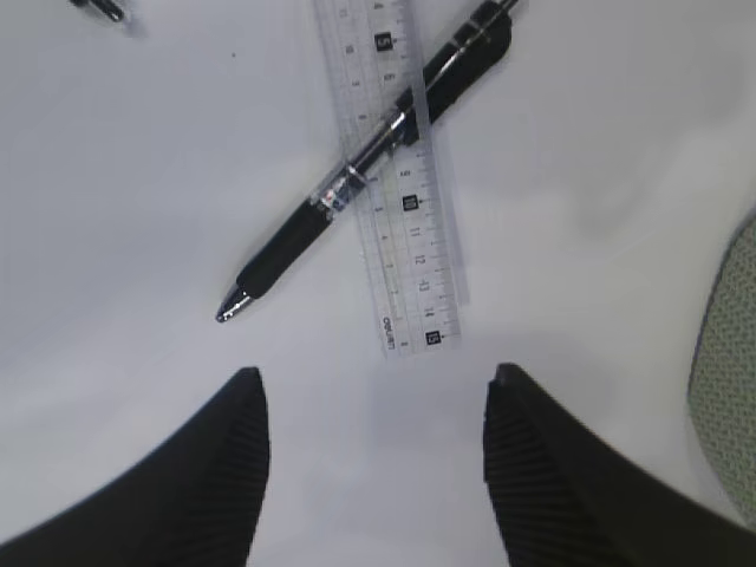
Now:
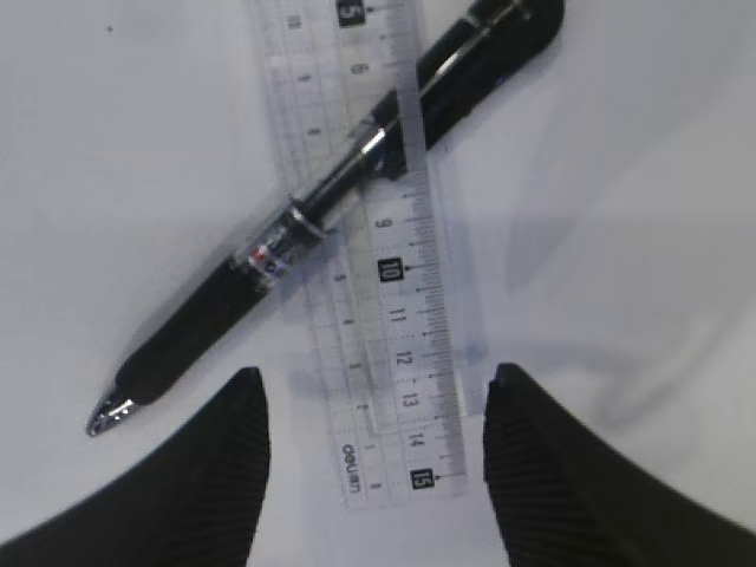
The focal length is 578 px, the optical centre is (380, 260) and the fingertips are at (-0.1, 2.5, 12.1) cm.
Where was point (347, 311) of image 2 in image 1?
[384, 230]
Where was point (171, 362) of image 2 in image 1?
[274, 267]
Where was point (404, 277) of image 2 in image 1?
[418, 207]
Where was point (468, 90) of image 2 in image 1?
[453, 87]
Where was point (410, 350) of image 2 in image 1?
[423, 254]
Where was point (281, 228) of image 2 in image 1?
[342, 179]
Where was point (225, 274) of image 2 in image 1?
[305, 209]
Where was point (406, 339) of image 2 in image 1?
[421, 247]
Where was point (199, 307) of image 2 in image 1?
[291, 231]
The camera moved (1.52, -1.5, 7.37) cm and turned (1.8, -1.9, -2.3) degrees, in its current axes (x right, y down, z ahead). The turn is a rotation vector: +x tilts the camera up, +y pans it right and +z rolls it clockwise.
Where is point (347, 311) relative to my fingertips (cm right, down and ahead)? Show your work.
Same point in image 1: (384, 230)
Lens distortion: small
Corrected for the turn = (384, 230) rotated by (-1.8, 1.9, 2.3) degrees = (404, 249)
Shift in y = 249 - 311 = -62 px
Pixels from centre = 249 - 260 = -11 px
Depth = (focal length * move down - pixels from centre * move ahead) / shift = (578 * (-1.5) - (-11) * 7.37) / (-62) = (-867 - (-81.07)) / (-62) = -785.93 / (-62) = 12.7 cm
Right of the camera = (x - centre x) * depth / focal length = (347 - 380) * 12.7 / 578 = -0.7 cm
Down from the camera = (y - centre y) * depth / focal length = (311 - 260) * 12.7 / 578 = 1.1 cm
From the fingertips = (right, down, depth) - fingertips = (-0.7, 1.1, 12.7) - (-0.1, 2.5, 12.1) = (-0.6, -1.4, 0.6) cm
If I closed now, would that point be between the fingertips? maybe
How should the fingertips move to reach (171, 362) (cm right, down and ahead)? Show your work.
Same point in image 1: (274, 267)
Lens distortion: small
Corrected for the turn = (274, 267) rotated by (-1.8, 1.9, 2.3) degrees = (293, 281)
Shift in x = 293 - 171 = 122 px
Pixels from centre = 293 - 380 = -87 px
Depth = (focal length * move right - pixels from centre * move ahead) / shift = (578 * 1.52 - (-87) * 7.37) / 122 = (878.56 - (-641.19)) / 122 = 1519.75 / 122 = 12.5 cm
Right of the camera = (x - centre x) * depth / focal length = (171 - 380) * 12.5 / 578 = -4.5 cm
Down from the camera = (y - centre y) * depth / focal length = (362 - 260) * 12.5 / 578 = 2.2 cm
From the fingertips = (right, down, depth) - fingertips = (-4.5, 2.2, 12.5) - (-0.1, 2.5, 12.1) = (-4.4, -0.3, 0.4) cm
If I closed now, would that point be between the fingertips? maybe
